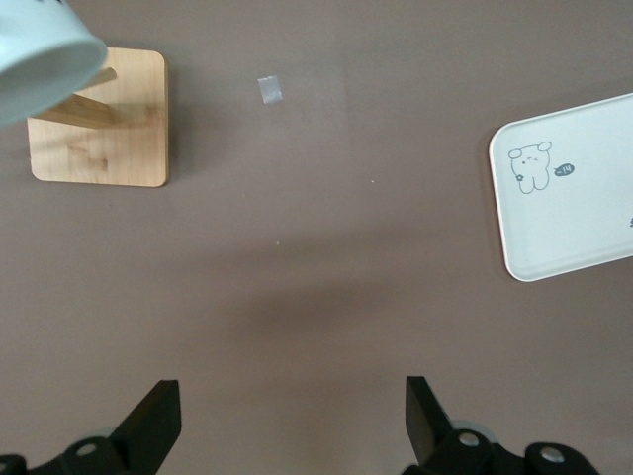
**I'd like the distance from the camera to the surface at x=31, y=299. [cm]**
50.1

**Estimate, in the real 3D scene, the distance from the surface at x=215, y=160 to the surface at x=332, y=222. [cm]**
16.9

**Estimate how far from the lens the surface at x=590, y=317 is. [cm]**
55.7

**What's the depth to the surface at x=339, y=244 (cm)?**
51.3

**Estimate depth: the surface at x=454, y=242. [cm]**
52.3

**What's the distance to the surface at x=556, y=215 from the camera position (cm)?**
52.2

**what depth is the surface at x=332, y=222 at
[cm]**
50.7

